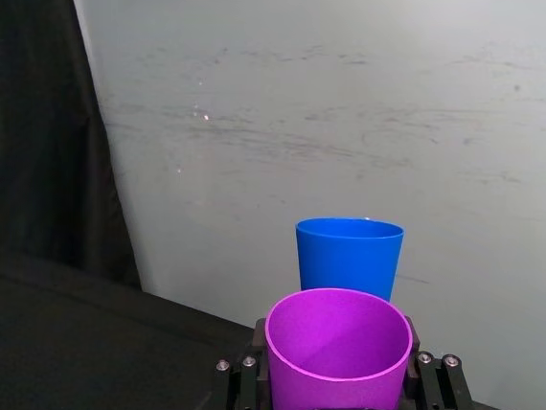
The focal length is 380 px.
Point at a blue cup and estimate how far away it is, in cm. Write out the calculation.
Position in the image: (350, 254)
Edge pixels: (297, 249), (398, 262)
Size in pixels = √((398 − 297)² + (262 − 249)²) = 102 px
True size ≈ 6.2 cm
Depth = focal length × true size / size in pixels = 380 × 6.2 / 102 = 23.1 cm
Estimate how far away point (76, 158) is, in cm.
77.0
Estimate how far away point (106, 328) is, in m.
0.410
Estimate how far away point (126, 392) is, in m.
0.328
